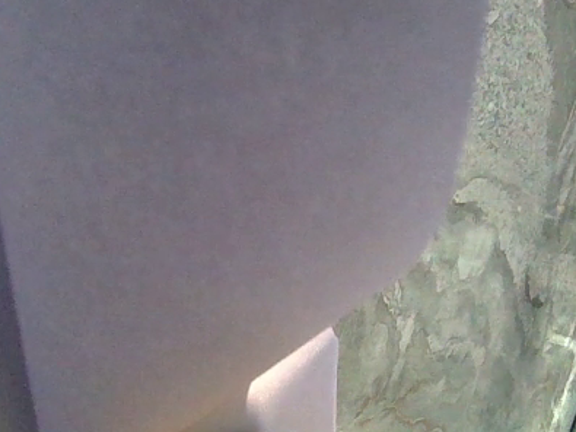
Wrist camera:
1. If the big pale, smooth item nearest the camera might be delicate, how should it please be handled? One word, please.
Gently
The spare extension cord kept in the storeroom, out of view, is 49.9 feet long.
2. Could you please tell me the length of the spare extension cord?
The spare extension cord is 49.9 feet long.
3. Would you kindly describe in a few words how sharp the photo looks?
Soft and grainy
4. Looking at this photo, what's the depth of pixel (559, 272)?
The depth is 240 millimetres.
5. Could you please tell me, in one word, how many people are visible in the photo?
Zero
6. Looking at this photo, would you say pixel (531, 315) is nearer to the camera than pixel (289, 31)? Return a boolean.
false
